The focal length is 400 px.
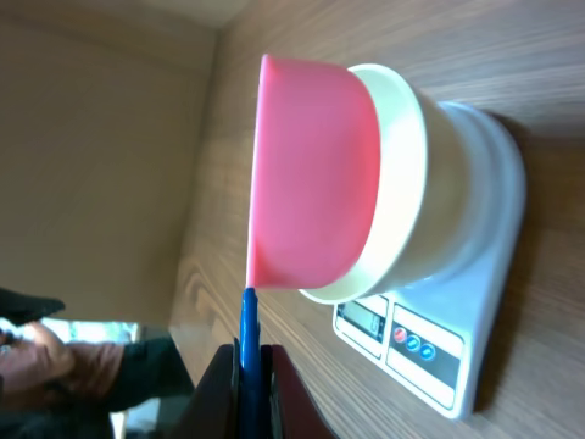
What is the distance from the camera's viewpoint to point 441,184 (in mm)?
225

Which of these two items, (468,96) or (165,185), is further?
(165,185)

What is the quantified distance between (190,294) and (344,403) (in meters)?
0.58

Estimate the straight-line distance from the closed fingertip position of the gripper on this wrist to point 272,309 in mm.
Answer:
471

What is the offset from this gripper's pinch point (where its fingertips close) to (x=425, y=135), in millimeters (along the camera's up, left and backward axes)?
(79, -79, -121)

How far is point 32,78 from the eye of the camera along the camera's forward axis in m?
0.81

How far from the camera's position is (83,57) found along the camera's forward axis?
84.8cm

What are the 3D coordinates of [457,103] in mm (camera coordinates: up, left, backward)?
(94, -132, -331)

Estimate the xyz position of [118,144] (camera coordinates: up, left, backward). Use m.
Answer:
(0.180, 0.416, -0.910)

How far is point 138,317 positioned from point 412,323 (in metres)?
0.87

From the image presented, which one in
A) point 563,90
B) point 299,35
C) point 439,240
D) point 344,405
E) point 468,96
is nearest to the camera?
point 439,240

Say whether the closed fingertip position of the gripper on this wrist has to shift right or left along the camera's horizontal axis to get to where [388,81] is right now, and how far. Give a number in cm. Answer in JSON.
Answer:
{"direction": "right", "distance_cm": 6.7}

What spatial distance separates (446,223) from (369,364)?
0.629ft

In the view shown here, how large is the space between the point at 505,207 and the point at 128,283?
36.26 inches

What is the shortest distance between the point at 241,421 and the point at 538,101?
0.951 feet

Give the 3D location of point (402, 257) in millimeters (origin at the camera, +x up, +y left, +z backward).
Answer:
(-21, -61, -226)

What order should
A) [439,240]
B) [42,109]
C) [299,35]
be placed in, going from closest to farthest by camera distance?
[439,240], [299,35], [42,109]

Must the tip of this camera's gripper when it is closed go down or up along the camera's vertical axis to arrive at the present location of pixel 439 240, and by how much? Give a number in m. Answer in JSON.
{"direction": "up", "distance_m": 0.022}

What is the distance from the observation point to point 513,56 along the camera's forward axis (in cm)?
29.4

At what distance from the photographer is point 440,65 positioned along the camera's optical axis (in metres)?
0.35

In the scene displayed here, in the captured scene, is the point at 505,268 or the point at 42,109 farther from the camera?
the point at 42,109

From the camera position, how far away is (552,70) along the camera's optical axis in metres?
0.27

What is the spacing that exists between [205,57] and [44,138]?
425 millimetres

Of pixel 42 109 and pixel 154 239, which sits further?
pixel 154 239

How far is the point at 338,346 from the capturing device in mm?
421

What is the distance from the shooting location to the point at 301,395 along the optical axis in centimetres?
6.8

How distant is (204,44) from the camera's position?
3.144 ft
